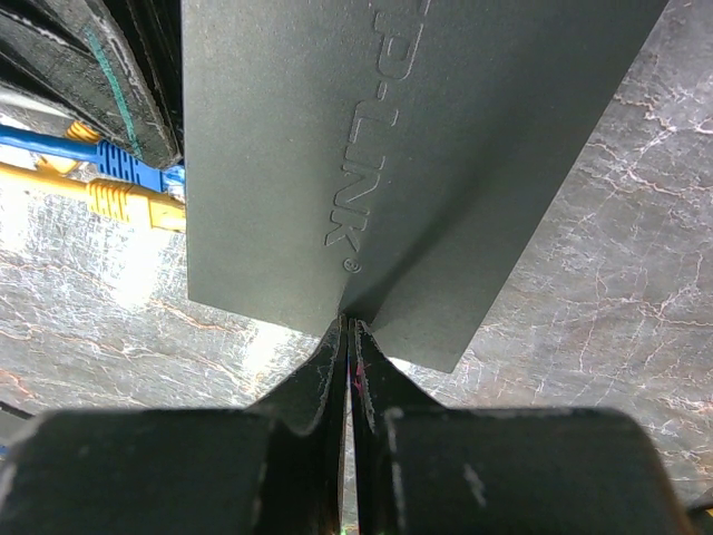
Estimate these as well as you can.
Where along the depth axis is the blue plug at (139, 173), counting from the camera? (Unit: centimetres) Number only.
14

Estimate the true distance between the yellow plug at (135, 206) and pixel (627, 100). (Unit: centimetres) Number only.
15

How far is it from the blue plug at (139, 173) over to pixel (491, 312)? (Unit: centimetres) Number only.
13

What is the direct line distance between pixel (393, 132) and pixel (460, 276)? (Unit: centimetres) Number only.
5

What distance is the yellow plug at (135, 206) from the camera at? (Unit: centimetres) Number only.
14

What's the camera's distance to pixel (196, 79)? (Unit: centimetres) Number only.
11

